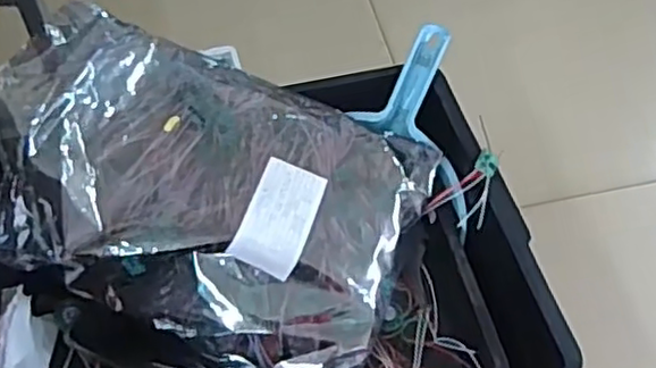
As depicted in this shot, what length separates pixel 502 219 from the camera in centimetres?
65.5

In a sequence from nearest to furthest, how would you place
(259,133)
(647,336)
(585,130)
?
(259,133)
(647,336)
(585,130)

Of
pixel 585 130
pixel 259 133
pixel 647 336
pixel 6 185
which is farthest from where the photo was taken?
pixel 585 130

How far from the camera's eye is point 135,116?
0.618m

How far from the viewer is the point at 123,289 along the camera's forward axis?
23.37 inches

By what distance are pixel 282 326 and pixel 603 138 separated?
1.247 meters

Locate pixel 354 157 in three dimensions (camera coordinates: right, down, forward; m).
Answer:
(0.024, -0.024, 0.657)

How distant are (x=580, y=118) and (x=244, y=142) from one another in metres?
1.202

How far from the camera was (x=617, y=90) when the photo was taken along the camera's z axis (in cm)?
164.6

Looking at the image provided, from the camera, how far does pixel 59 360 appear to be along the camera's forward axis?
0.615 metres

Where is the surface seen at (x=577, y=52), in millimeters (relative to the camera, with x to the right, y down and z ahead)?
(567, -299, 1666)

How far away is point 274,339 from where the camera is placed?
23.10 inches

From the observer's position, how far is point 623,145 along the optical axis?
63.65 inches

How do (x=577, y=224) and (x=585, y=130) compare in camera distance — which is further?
(x=585, y=130)

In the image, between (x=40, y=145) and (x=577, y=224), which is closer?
(x=40, y=145)

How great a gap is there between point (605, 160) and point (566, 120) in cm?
12.0

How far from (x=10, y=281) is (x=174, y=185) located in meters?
0.152

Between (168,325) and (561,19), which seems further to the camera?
(561,19)

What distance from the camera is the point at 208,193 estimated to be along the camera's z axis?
647 mm

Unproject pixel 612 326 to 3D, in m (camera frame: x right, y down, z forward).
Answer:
(0.487, 0.243, 1.280)

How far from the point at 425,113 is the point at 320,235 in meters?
0.186

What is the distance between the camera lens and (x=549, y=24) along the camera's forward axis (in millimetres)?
1671

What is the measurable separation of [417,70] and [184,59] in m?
0.231
